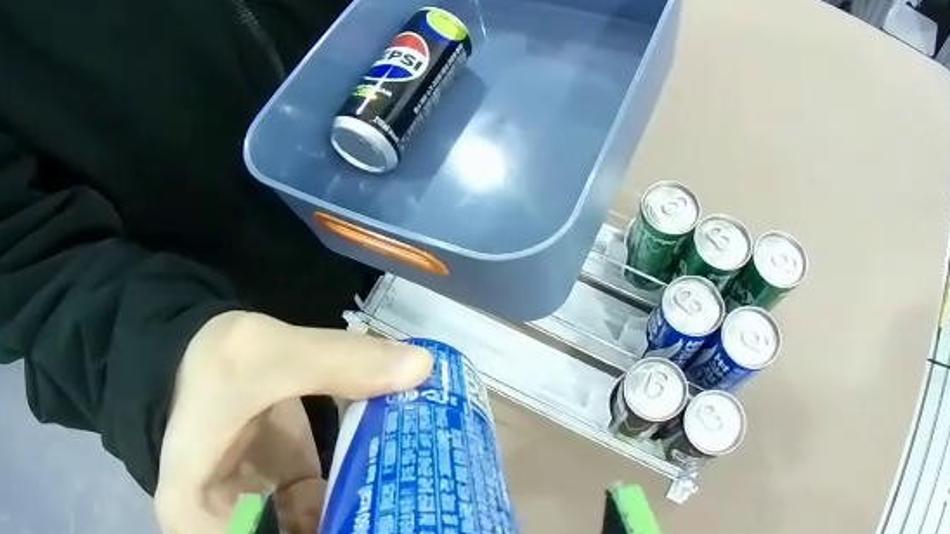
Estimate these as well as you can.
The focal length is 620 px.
grip width for the black can - 46 mm
